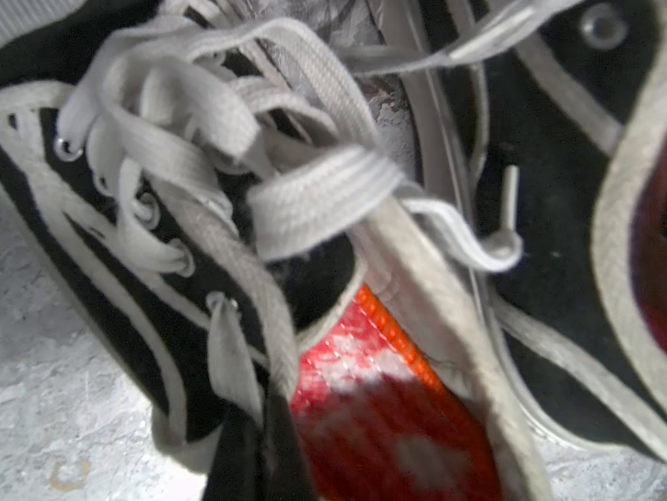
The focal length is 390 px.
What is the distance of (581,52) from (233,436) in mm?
114

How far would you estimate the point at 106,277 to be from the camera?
112 millimetres

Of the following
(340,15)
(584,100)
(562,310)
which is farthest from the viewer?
(340,15)

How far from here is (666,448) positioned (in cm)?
12.4

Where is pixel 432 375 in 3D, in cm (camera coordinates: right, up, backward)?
(2.8, -3.5, -13.2)

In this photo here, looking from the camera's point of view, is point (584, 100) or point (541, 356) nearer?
point (584, 100)

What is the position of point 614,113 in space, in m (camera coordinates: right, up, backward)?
(0.064, 0.031, -0.100)

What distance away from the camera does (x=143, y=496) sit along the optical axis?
14.6 cm

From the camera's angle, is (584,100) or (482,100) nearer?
(584,100)

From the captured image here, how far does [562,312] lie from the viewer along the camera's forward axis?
126 mm

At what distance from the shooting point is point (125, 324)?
0.374 ft

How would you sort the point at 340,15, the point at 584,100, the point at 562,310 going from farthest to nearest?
the point at 340,15, the point at 562,310, the point at 584,100

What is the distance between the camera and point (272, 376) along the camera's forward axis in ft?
0.313

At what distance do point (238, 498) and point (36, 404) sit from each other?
0.365 feet

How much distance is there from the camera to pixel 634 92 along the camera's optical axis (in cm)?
9.6

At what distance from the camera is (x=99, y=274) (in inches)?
4.40

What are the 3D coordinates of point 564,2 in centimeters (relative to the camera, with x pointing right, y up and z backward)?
(5.1, 5.3, -9.2)

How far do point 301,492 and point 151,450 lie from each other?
103 millimetres

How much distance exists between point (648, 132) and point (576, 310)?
0.047 m

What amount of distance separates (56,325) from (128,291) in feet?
0.139

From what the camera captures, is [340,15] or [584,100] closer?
[584,100]

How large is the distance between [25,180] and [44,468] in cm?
9.8

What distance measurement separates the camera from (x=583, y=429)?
141 millimetres
